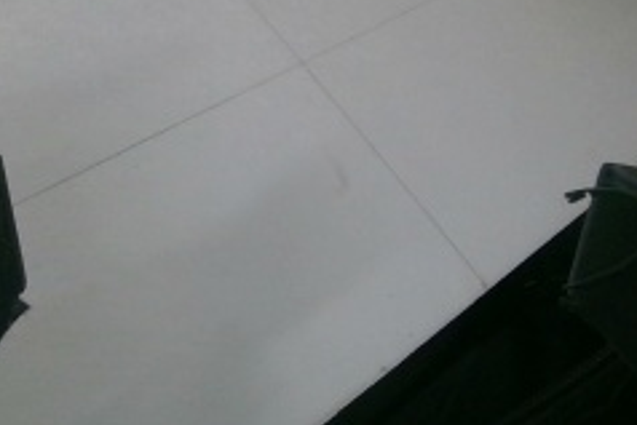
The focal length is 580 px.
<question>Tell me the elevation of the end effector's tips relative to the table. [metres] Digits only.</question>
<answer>0.077</answer>
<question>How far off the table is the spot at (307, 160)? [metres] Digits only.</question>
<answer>0.000</answer>
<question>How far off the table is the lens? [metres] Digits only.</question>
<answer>0.171</answer>
